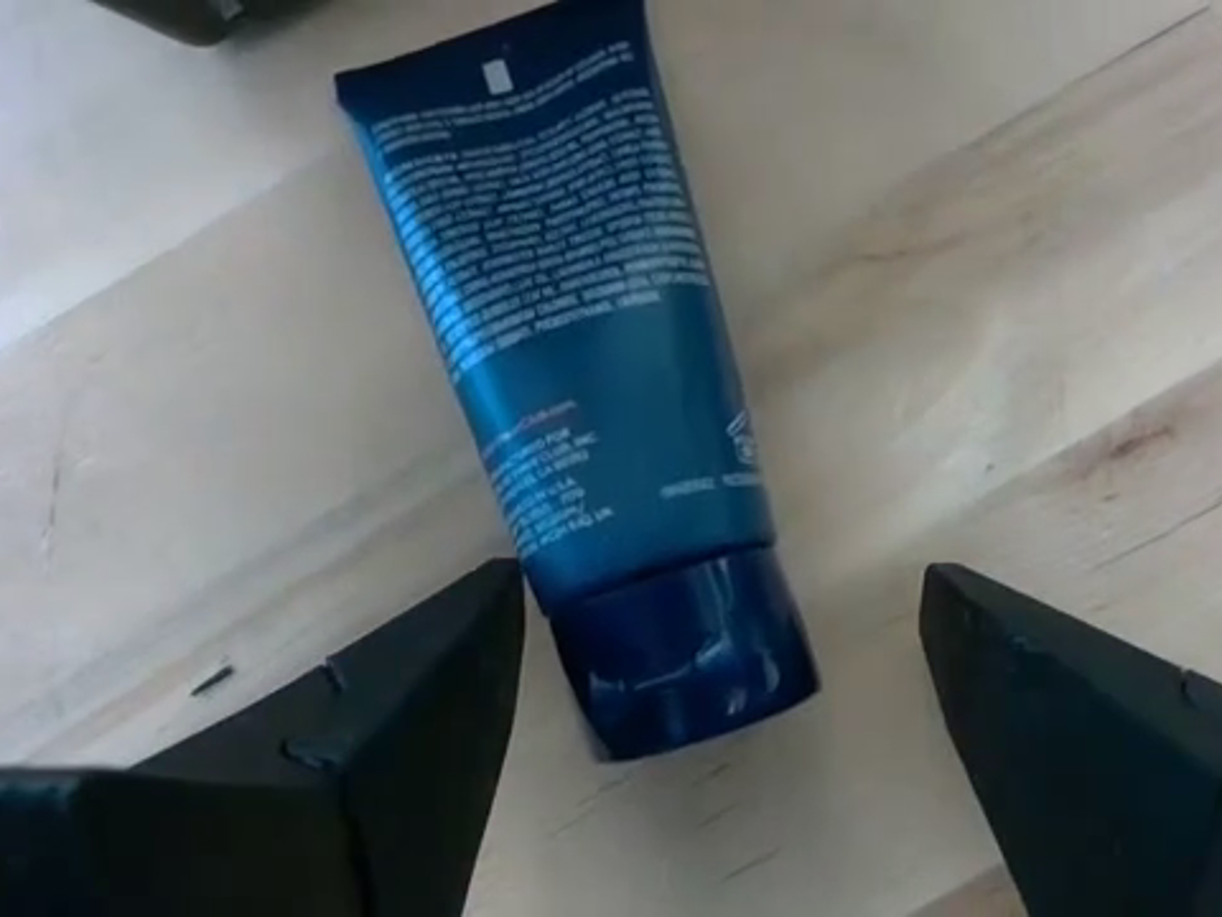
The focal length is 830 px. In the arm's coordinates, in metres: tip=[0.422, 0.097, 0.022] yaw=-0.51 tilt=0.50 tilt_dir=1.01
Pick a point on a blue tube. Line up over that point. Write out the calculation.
Blue tube: pixel (512, 126)
Where the gripper would land: (720, 609)
Offset right in the image ~ -0.028 m
Offset up in the image ~ 0.064 m
Image right, in the arm's axes = (cos(yaw), sin(yaw)) = (cos(-0.51), sin(-0.51)) = (0.873, -0.488)
Image up, in the arm's axes = (-sin(yaw), cos(yaw)) = (0.488, 0.873)
Move = offset right * image right + offset up * image up = -0.028 * (0.873, -0.488) + 0.064 * (0.488, 0.873) = (0.007, 0.070) m
Target = tip + move = (0.422, 0.097) + (0.007, 0.070) = (0.429, 0.167) m
Length of the move = sqrt(0.007**2 + 0.070**2) = 0.070 m
Lined up already (within 0.02 m)? 0.070 >= 0.02, so no
